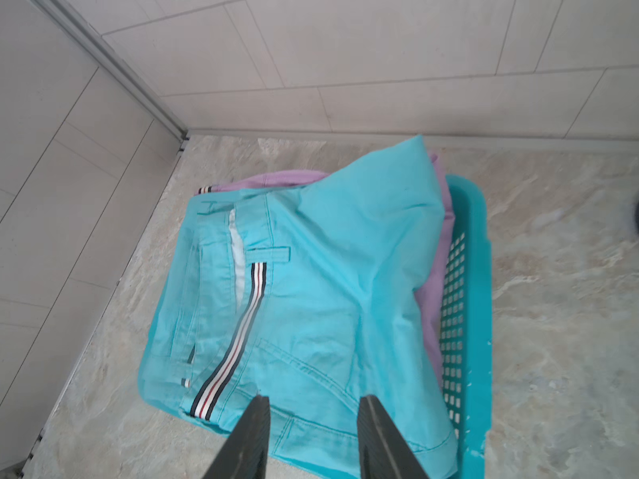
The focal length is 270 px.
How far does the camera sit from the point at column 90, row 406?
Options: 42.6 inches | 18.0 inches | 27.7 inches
18.0 inches
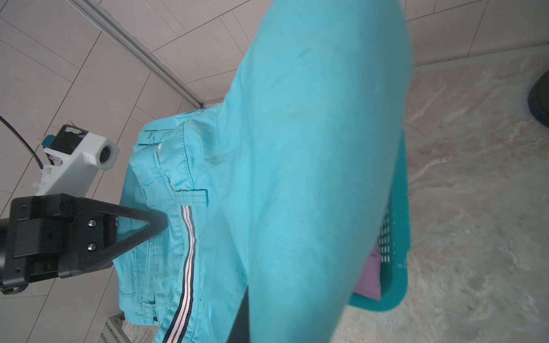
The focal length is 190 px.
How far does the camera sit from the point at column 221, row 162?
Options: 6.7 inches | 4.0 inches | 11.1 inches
6.7 inches
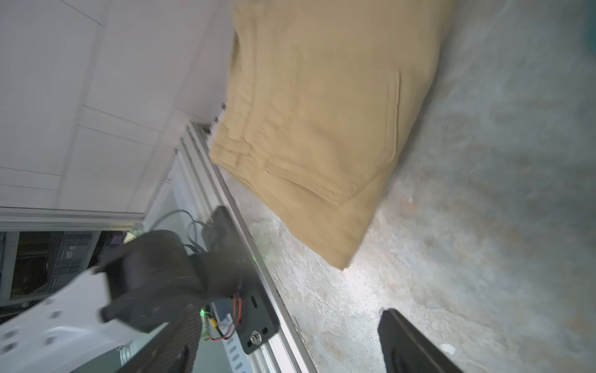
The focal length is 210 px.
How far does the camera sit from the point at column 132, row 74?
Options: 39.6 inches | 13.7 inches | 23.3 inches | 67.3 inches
13.7 inches
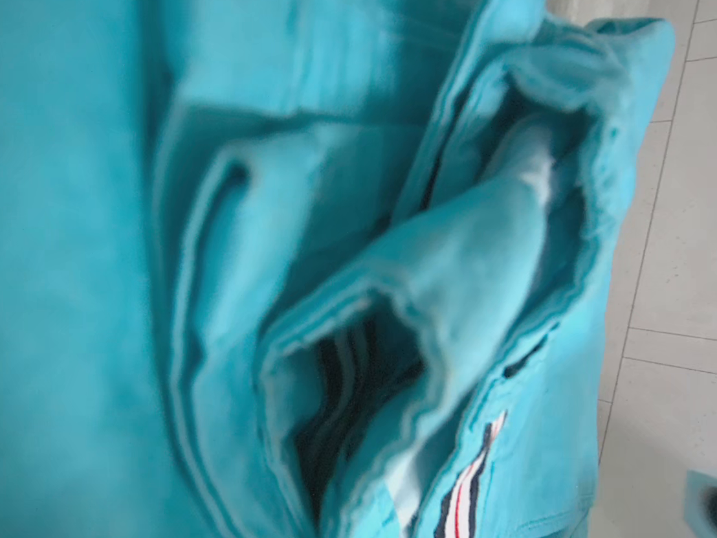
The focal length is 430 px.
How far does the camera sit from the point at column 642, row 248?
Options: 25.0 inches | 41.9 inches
25.0 inches
